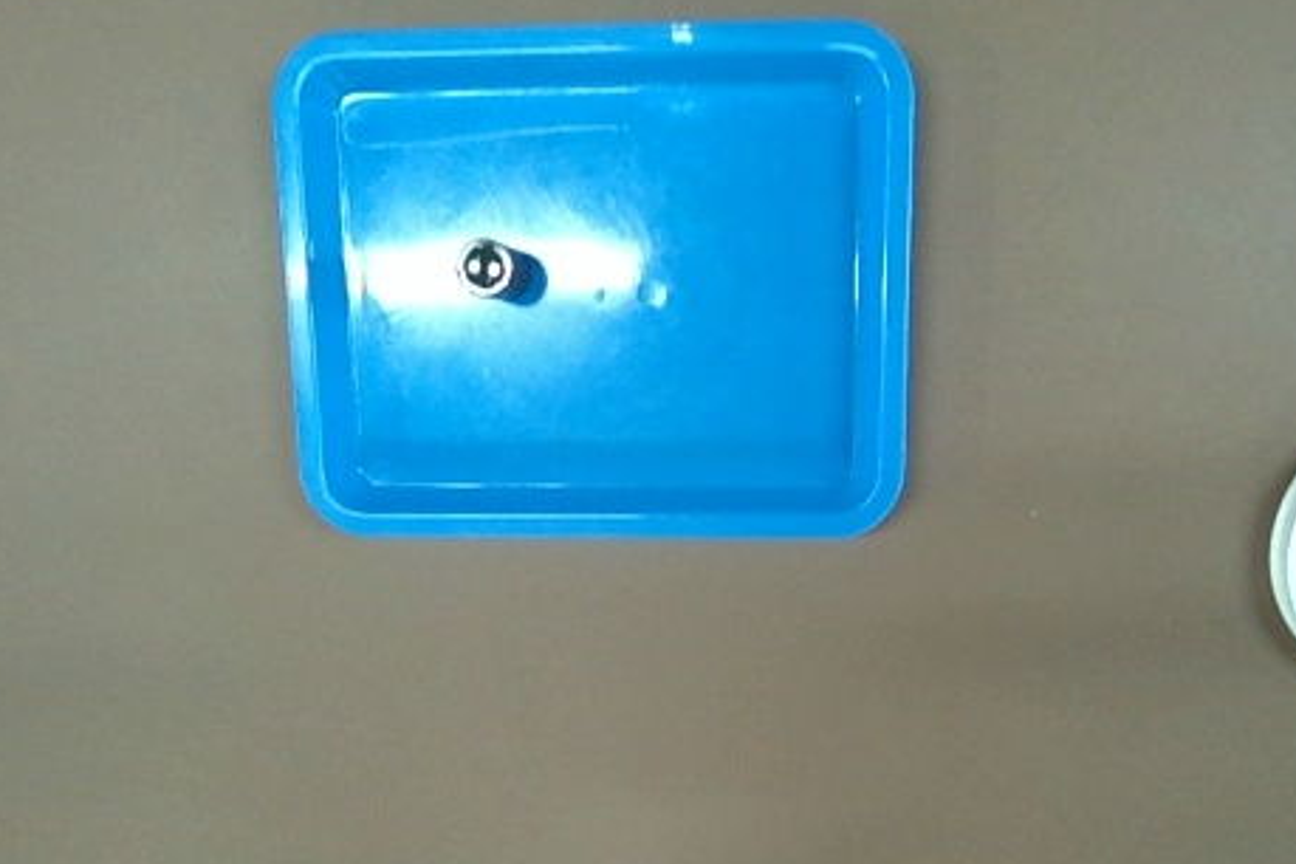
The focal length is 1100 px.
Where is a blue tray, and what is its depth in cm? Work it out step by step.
Location: (597, 264)
Edges: (286, 279), (907, 279)
Apparent span = 907 − 286 = 621 px
Physical span ≈ 33.2 cm
Distance = focal length × physical span ÷ apparent span = 1100 × 33.2 ÷ 621 = 58.8 cm
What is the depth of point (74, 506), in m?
0.646
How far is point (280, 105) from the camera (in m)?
0.568
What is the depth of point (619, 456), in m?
0.624
